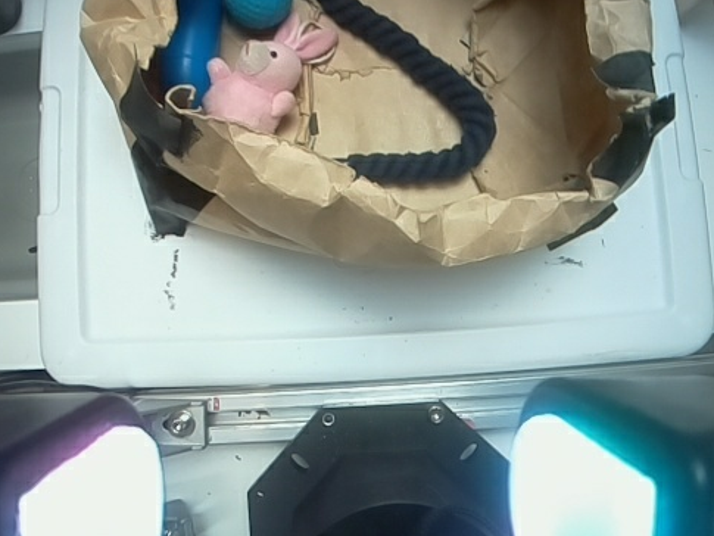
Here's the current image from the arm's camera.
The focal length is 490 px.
Input: camera to the spot at pixel (196, 243) distance pls
Measure in cm.
Output: Looking through the camera, the spot at pixel (196, 243) is about 29.1 cm away.
Input: Measure how far the spot at pixel (420, 71) and the spot at pixel (515, 15) are from each other. Measure in cm.
Output: Measured point to point, the spot at pixel (420, 71) and the spot at pixel (515, 15) are 7.3 cm apart.
Input: Range to the spot at pixel (515, 15)? Measure in cm.
Output: The z-distance from the camera to the spot at pixel (515, 15) is 30.1 cm.
